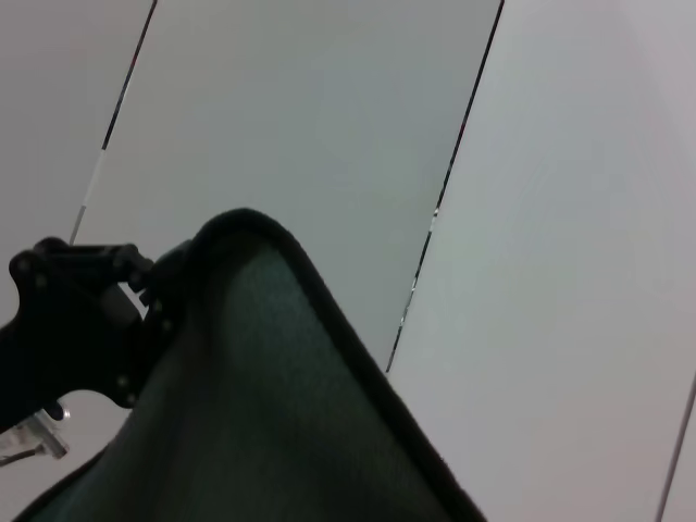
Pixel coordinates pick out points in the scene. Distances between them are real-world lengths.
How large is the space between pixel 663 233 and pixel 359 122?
37.8 centimetres

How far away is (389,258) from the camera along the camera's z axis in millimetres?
839

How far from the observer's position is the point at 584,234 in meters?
0.651

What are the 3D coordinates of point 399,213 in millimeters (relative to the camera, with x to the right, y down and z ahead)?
(57, -63, 840)

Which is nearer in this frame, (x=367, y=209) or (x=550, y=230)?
(x=550, y=230)

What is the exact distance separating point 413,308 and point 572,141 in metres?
0.282

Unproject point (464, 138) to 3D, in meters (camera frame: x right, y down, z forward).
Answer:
(0.142, -0.162, 0.856)

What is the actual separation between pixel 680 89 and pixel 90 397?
26.03 inches

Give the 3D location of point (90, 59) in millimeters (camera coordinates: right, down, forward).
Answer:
(-268, -207, 675)

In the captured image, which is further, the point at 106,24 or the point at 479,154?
the point at 479,154

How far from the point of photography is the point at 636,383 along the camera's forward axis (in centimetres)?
56.9

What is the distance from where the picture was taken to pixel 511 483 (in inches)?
25.40

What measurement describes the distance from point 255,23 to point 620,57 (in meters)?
0.392

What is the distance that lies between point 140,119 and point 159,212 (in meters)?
0.100

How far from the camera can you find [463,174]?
83.7 centimetres

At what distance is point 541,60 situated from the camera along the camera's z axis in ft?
2.551

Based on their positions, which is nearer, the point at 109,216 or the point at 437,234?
the point at 109,216

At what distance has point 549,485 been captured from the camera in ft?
2.007

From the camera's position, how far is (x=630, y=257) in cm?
60.3

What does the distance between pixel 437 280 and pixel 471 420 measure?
18.8cm

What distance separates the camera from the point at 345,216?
0.810m
